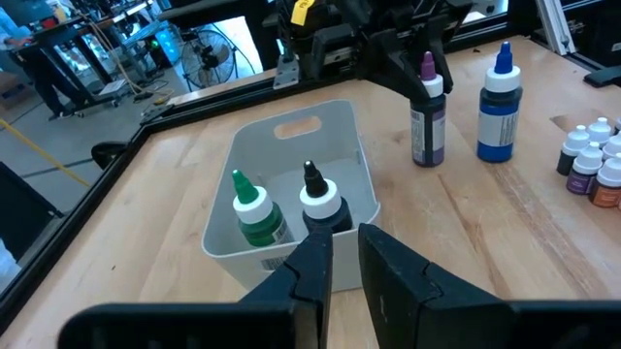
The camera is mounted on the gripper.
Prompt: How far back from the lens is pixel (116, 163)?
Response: Pixel (116, 163) is at a depth of 22 inches.

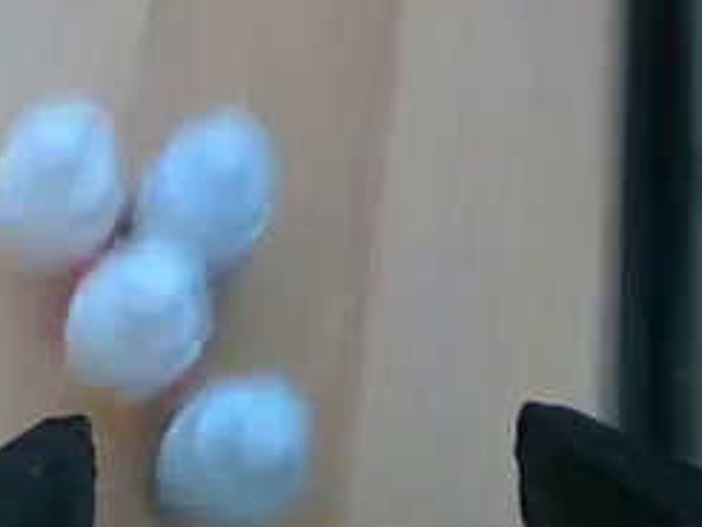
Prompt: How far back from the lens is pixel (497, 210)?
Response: Pixel (497, 210) is at a depth of 7 inches.

